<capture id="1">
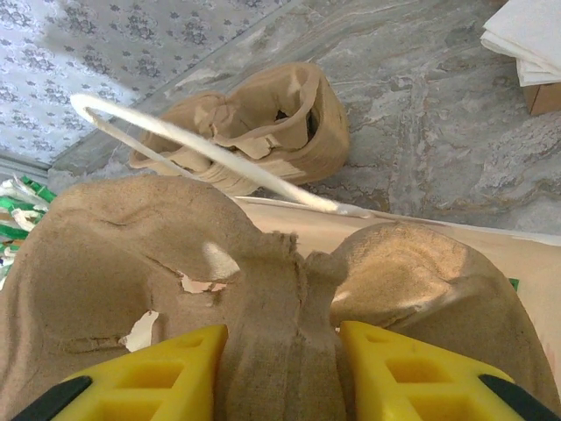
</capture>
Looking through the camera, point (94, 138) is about 74.2cm away.
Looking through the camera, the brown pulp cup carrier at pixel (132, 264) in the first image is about 12.2cm away.
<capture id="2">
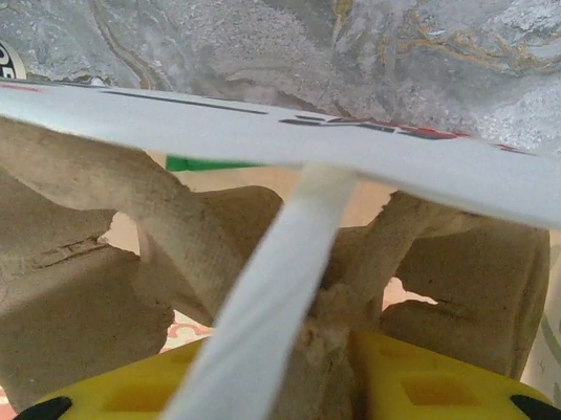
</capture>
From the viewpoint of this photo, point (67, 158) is 7.3cm away.
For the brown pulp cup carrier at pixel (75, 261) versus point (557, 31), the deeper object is point (557, 31).
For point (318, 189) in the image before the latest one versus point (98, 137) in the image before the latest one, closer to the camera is point (318, 189) in the image before the latest one.
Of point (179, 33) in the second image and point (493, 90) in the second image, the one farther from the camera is point (179, 33) in the second image.
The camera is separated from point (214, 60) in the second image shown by 29.5cm.
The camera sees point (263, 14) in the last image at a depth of 27.9cm.
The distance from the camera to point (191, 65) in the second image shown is 30.0cm.
